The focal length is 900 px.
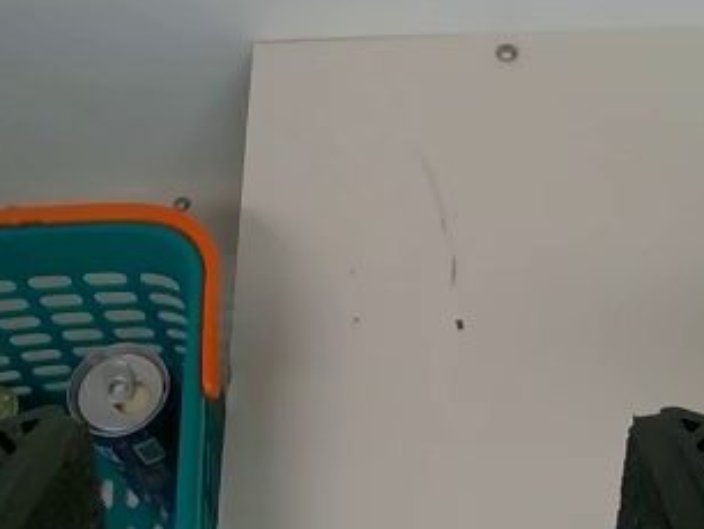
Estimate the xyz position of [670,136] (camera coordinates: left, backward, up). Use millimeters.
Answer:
(-199, -557, 80)

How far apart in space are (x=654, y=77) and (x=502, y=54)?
0.10m

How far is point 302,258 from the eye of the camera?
0.53 metres

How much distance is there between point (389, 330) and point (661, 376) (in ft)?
0.49

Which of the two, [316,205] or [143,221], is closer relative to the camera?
[143,221]

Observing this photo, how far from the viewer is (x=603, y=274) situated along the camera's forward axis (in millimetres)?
508

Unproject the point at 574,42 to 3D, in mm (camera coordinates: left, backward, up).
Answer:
(-149, -604, 147)

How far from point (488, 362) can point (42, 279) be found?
0.27 metres

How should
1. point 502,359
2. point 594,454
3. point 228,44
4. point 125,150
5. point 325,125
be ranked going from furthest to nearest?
point 125,150 → point 228,44 → point 325,125 → point 502,359 → point 594,454

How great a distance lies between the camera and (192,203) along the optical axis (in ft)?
2.46

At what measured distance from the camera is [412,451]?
46.2 cm

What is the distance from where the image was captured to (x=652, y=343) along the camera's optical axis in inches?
18.97

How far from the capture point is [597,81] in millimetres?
585

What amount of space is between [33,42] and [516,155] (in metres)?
0.33

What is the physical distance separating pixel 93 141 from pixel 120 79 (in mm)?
74

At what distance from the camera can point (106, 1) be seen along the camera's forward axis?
0.60 meters

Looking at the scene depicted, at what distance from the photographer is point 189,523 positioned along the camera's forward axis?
0.38 metres

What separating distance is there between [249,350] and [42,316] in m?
0.15

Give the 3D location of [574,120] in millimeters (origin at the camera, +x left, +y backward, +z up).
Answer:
(-141, -570, 91)

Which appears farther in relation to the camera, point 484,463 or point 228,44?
point 228,44

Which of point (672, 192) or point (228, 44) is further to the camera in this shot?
point (228, 44)

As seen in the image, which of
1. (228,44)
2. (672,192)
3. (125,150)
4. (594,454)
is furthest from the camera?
(125,150)

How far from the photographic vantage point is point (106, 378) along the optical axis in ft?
1.60
